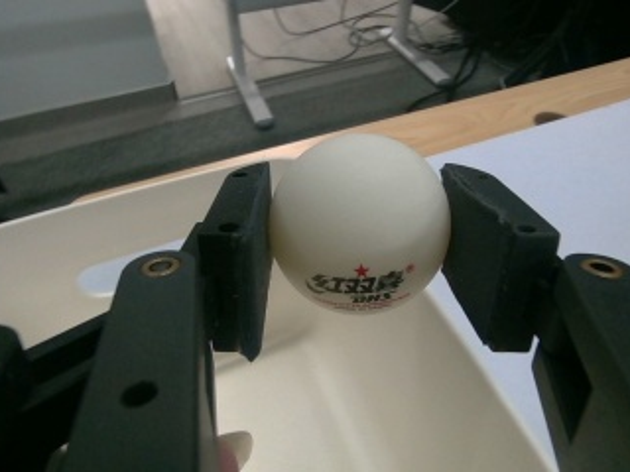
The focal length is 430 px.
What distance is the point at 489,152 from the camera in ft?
1.408

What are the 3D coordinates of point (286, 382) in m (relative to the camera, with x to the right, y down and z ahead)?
(-0.018, 0.093, 0.269)

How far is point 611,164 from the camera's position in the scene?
0.422 meters

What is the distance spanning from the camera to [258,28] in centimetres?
209.8

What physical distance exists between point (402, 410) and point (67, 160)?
1.540 meters

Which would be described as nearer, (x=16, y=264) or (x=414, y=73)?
(x=16, y=264)

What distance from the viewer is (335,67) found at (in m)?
1.863

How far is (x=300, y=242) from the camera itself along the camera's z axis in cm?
10.0

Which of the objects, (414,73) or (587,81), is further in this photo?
(414,73)

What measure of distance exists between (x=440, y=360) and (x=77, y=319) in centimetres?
17.7

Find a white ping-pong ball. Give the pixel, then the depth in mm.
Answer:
(361, 225), 96 mm

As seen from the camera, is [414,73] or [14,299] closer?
[14,299]

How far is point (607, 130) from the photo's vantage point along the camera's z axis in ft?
1.514

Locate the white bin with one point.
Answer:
(30, 266)

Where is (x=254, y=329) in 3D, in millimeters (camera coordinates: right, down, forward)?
(-12, 19, 89)

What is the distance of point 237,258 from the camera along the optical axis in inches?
3.21

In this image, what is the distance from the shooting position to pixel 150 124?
156.1 cm

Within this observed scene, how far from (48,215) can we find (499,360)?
0.272m

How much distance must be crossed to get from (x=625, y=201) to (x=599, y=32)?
1.336 meters
